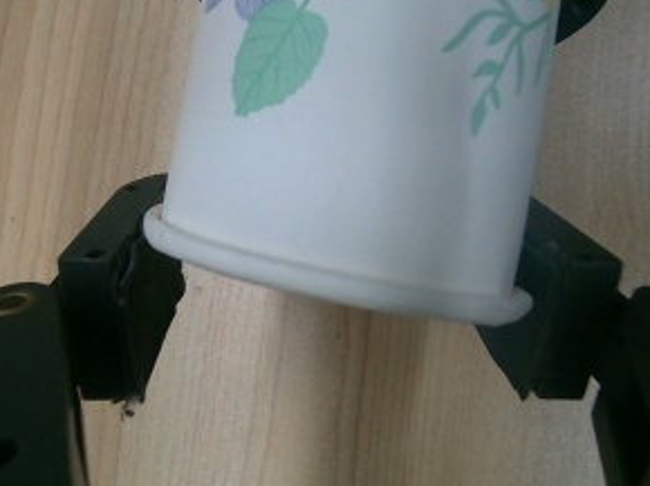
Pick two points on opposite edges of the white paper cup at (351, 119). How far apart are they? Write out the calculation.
True span ≈ 4.1 cm
Edge pixels: (185, 102), (535, 138)
Span in pixels = sqrt((535 - 185)^2 + (138 - 102)^2) = 352 px
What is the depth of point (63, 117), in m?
0.16
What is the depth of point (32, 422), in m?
0.05
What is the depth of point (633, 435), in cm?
6.3
